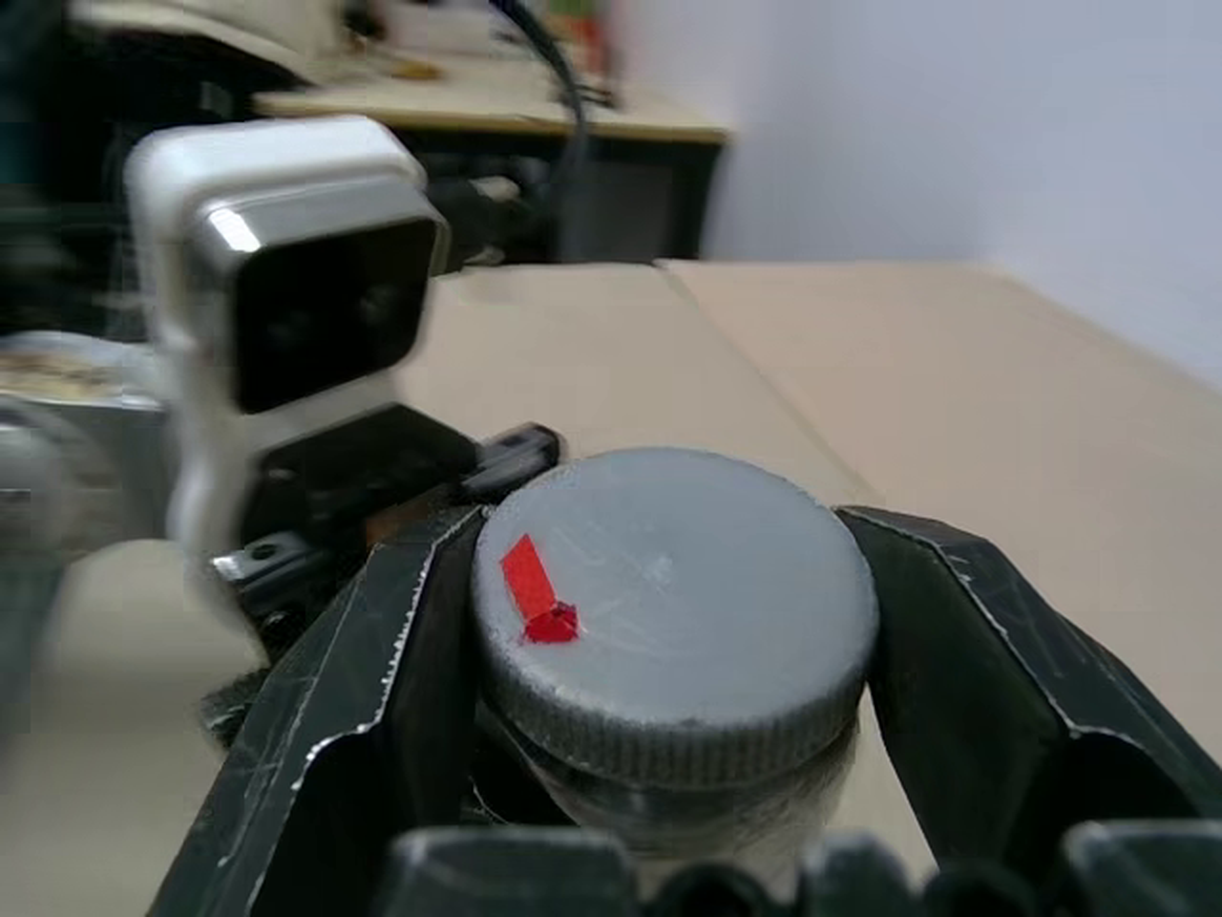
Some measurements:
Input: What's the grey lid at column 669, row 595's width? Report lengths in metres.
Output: It's about 0.043 metres across.
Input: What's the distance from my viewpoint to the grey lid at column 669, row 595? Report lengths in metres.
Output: That's 0.083 metres.
